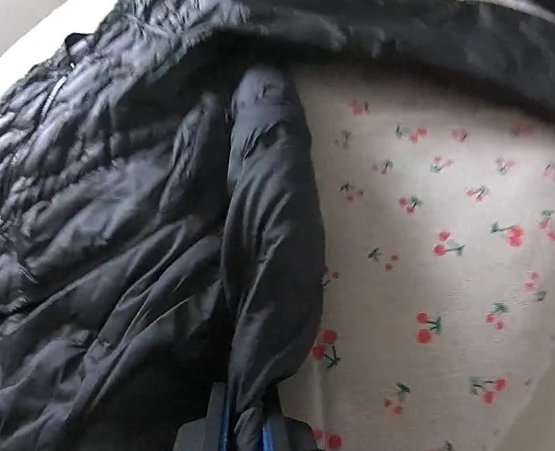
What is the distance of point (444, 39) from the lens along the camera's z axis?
0.230 metres

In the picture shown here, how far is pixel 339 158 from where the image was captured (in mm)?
222

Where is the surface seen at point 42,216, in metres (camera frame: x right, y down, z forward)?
(-0.171, -0.015, 0.221)

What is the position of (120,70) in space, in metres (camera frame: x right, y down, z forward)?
(-0.147, -0.161, 0.302)

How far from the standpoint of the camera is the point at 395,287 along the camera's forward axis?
169 mm

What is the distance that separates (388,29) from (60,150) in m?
0.283

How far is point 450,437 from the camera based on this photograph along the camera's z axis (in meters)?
0.125

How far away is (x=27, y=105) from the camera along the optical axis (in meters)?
0.369

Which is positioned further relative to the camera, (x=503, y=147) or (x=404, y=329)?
(x=503, y=147)

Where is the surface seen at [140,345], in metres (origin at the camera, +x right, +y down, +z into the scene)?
(-0.057, 0.048, 0.132)

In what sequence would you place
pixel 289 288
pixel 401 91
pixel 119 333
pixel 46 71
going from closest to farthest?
pixel 289 288, pixel 119 333, pixel 401 91, pixel 46 71

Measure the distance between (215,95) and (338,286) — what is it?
0.517 ft

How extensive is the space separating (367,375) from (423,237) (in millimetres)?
79

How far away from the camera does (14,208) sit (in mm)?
244

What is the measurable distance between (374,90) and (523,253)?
0.516 feet

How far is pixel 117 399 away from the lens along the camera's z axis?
0.125 metres

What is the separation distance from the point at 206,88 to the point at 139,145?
2.55 inches

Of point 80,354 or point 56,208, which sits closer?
point 80,354

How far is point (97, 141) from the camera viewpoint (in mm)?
251

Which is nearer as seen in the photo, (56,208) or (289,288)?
(289,288)

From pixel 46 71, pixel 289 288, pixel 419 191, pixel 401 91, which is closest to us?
pixel 289 288

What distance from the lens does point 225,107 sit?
224 millimetres

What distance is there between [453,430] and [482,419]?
0.053 ft
